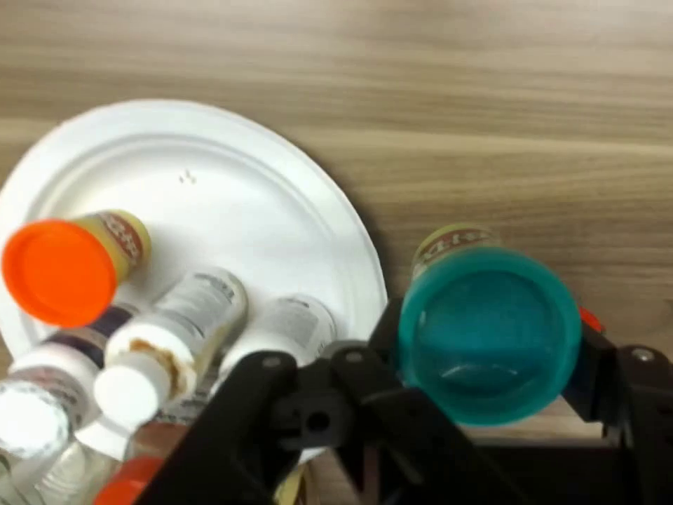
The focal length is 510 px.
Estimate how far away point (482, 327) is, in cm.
15.9
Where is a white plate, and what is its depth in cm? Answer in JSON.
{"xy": [240, 205], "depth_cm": 27.8}
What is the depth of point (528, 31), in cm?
24.2
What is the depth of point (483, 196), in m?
0.268
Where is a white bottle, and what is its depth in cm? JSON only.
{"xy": [162, 348], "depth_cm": 22.0}
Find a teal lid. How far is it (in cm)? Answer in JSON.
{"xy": [490, 327], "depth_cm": 15.9}
